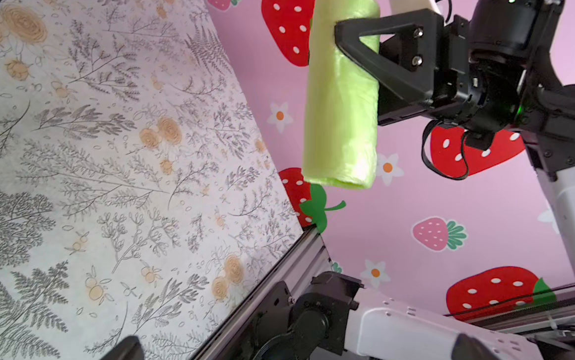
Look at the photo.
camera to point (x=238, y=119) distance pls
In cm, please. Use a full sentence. From the lens, point (x=238, y=119) is about 61.7 cm away.
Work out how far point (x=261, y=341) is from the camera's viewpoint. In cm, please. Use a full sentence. The camera sees point (x=261, y=341) at a depth of 44.0 cm.
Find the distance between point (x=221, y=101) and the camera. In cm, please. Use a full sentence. Point (x=221, y=101) appears at a camera distance of 59.1 cm.
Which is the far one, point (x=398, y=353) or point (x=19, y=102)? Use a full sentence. Comparing point (x=398, y=353) with point (x=19, y=102), the object at greater depth is point (x=398, y=353).
